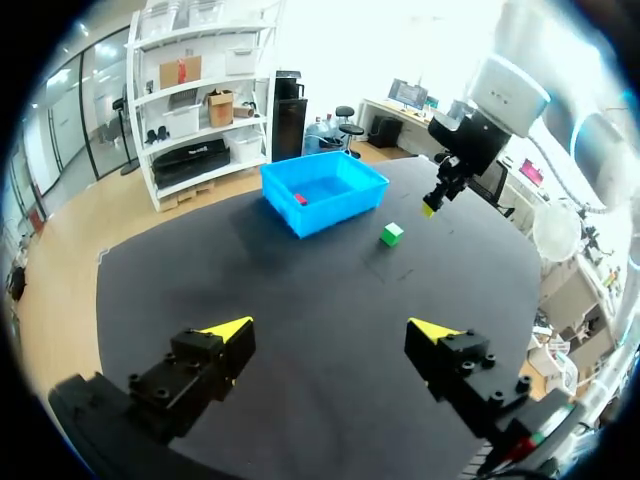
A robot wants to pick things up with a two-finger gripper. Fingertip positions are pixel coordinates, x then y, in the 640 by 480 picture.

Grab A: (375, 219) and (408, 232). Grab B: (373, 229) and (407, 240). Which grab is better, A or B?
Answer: B

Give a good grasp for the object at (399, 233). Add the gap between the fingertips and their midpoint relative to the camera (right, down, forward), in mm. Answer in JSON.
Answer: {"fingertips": [[379, 226], [405, 248]], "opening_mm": 71, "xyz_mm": [124, -15, 404]}

